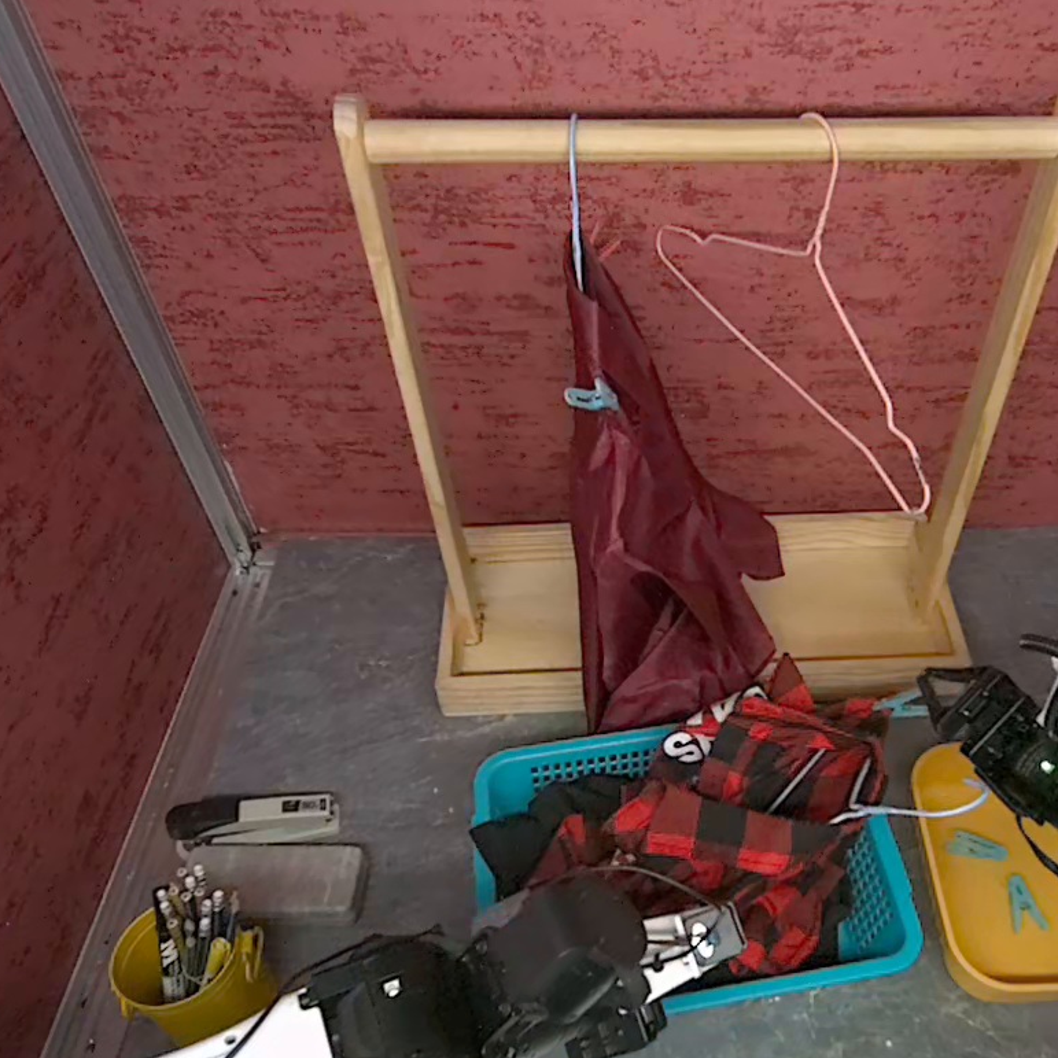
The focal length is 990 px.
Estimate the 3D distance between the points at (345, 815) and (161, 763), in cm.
25.3
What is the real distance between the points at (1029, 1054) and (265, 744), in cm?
79.7
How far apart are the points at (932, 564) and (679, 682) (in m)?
0.324
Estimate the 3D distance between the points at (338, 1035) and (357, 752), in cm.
56.5
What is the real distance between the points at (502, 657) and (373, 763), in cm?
17.9
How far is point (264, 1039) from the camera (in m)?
0.488
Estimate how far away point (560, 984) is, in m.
0.531
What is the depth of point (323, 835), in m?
0.963
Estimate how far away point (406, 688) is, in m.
1.092
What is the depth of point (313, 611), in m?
1.163
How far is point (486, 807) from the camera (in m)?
0.886
